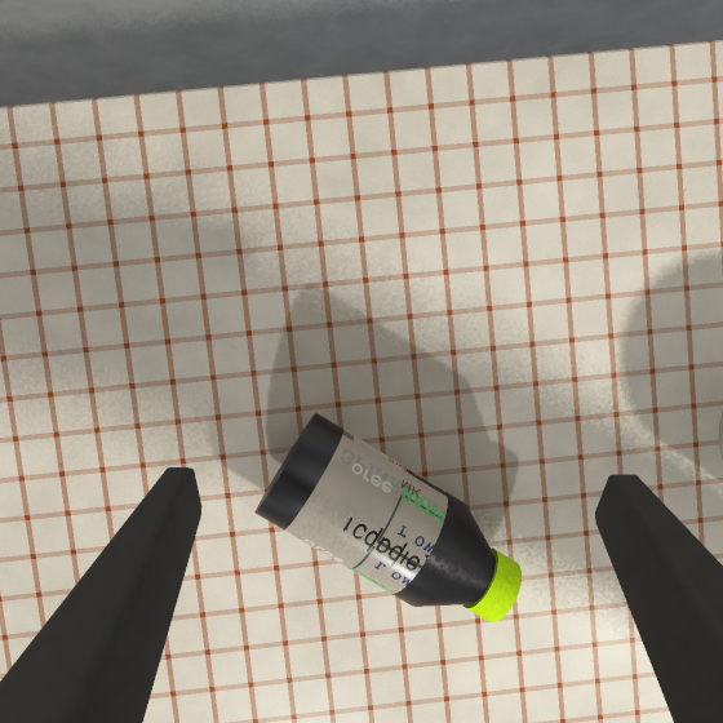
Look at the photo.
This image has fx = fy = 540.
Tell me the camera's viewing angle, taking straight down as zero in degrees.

4

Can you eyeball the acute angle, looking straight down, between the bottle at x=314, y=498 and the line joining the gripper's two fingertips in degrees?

31

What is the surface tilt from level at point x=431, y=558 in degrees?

8

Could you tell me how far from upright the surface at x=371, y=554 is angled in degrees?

71

